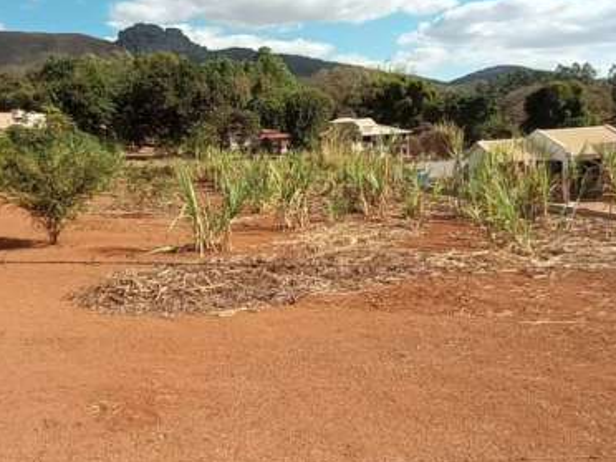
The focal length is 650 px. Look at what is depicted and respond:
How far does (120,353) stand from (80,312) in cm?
144

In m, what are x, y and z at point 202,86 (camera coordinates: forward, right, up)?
(41.04, -6.80, 9.30)

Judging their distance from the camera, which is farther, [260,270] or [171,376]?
[260,270]

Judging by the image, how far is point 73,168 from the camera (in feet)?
31.5

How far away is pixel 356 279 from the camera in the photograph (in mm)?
7120

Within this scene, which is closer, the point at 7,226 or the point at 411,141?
the point at 7,226

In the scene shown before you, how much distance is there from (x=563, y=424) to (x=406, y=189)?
916cm

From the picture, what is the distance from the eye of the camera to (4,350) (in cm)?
469

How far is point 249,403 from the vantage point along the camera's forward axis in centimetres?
374

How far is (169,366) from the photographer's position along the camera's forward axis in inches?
172

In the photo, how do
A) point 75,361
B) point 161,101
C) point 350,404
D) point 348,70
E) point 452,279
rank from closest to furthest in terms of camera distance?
1. point 350,404
2. point 75,361
3. point 452,279
4. point 161,101
5. point 348,70

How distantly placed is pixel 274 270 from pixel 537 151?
23.7 feet

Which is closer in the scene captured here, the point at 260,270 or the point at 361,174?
the point at 260,270

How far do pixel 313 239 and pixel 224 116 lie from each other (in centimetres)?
3128

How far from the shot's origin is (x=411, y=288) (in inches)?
265

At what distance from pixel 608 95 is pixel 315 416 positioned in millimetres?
48844

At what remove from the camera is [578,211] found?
13592mm

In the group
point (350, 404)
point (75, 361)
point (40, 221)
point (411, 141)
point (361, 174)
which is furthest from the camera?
point (411, 141)

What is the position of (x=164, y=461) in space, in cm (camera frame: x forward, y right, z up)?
(305, -68, -108)

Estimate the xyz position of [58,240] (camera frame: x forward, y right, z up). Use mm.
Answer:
(10353, -4090, -162)

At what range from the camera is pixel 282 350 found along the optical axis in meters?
4.73

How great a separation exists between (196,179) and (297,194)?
4.73 metres

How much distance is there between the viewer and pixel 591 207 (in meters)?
14.7
